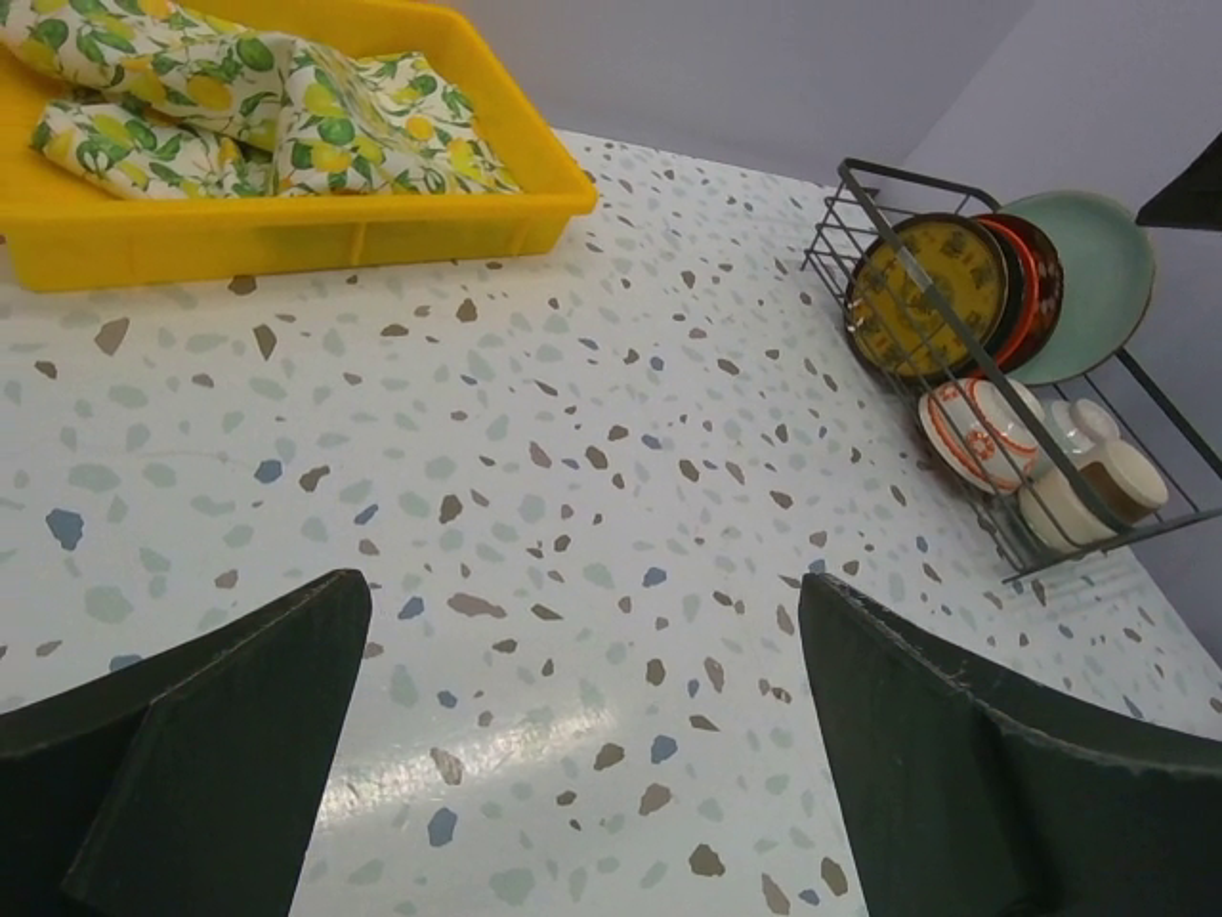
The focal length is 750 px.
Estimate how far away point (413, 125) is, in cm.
57.2
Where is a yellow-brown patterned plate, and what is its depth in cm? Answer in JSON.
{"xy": [957, 253], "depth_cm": 64.3}
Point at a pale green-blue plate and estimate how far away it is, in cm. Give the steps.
Location: (1104, 249)
Endpoints: (1076, 192), (1085, 372)
Span in pixels = sqrt((1085 - 1076)^2 + (372 - 192)^2) = 180 px
Real span ≈ 17.8 cm
Distance from the camera = focal length * real span / span in pixels = 750 * 17.8 / 180 = 74.2 cm
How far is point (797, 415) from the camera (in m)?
0.612
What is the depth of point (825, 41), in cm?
78.8
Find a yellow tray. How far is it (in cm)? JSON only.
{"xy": [73, 237], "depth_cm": 36.3}
